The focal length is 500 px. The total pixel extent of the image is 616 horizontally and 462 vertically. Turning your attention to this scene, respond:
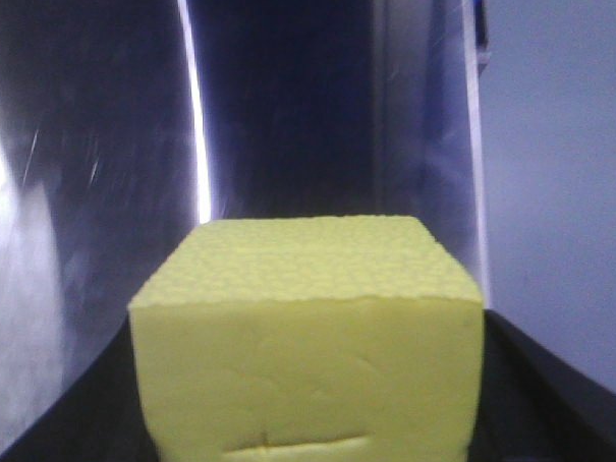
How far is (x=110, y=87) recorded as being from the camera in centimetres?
28.6

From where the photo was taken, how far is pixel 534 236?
1.002m

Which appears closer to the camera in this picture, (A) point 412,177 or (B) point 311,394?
(B) point 311,394

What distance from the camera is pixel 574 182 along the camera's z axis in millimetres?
1026

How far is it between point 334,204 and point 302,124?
0.171 feet

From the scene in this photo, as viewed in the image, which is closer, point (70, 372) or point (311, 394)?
point (311, 394)

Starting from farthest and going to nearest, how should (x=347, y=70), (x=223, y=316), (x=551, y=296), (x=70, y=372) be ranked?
1. (x=551, y=296)
2. (x=347, y=70)
3. (x=70, y=372)
4. (x=223, y=316)

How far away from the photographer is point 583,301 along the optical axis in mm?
977

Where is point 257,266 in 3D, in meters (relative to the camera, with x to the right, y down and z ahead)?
(-0.009, 0.006, 0.092)

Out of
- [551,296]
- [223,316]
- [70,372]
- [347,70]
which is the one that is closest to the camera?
[223,316]

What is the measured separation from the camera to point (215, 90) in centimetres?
27.8

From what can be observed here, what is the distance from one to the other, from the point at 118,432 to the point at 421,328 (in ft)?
0.171

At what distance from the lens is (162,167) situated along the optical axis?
0.264 metres

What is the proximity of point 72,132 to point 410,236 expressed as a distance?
9.24 inches

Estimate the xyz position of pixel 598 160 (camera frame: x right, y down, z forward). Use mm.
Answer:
(594, -146, 1035)

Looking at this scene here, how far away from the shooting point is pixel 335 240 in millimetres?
106

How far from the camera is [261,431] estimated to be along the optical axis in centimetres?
8.4

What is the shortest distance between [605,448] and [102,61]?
0.303m

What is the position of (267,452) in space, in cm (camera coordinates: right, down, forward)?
(-0.7, 3.6, 8.4)

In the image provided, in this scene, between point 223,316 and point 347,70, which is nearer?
point 223,316

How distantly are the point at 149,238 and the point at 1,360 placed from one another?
0.276 ft

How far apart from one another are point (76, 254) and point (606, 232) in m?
1.032

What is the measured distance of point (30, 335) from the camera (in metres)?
0.239
